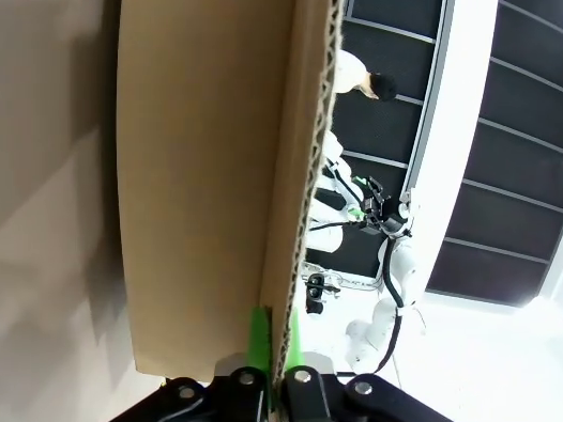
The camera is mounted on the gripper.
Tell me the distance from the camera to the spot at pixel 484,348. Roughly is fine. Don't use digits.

Fifteen feet.

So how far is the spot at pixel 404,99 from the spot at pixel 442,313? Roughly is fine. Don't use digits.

Ten feet.

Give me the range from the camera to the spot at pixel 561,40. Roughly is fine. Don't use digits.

Thirteen feet.

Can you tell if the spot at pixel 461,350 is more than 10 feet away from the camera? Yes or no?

Yes.

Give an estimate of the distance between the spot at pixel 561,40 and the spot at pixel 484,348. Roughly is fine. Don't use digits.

Fourteen feet.

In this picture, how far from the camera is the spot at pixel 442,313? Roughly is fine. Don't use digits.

Seventeen feet.

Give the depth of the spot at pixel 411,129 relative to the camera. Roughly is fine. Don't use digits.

Sixteen feet.

